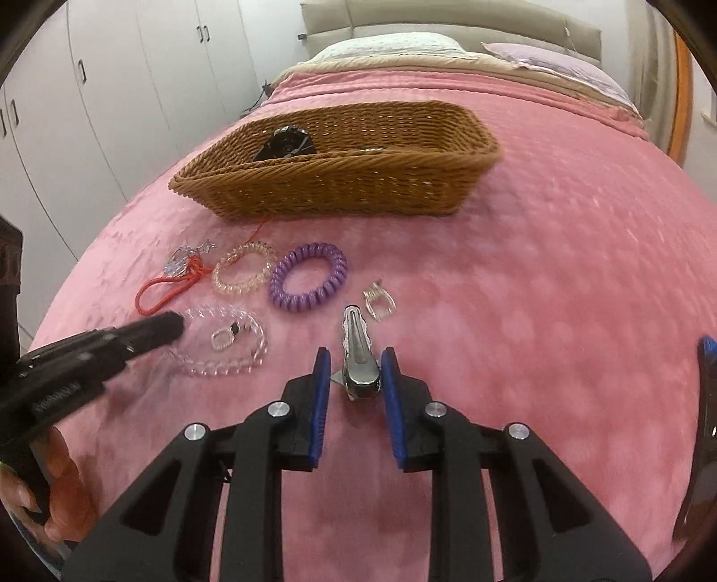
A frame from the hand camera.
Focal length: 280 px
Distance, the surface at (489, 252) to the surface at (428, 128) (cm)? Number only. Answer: 19.2
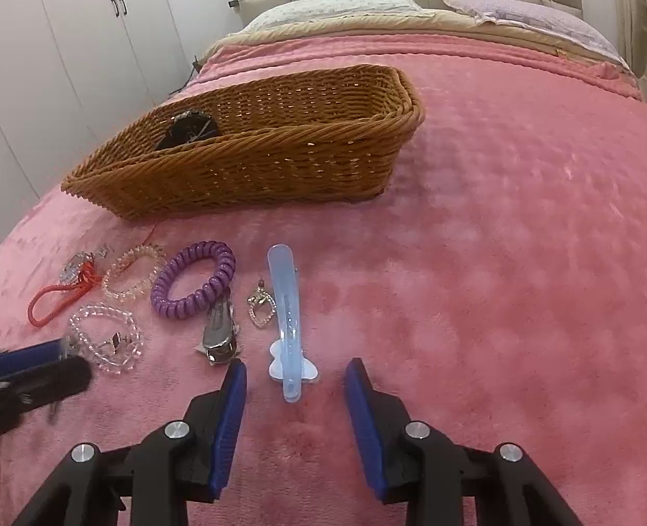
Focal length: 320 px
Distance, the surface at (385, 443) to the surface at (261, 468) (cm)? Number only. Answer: 5.3
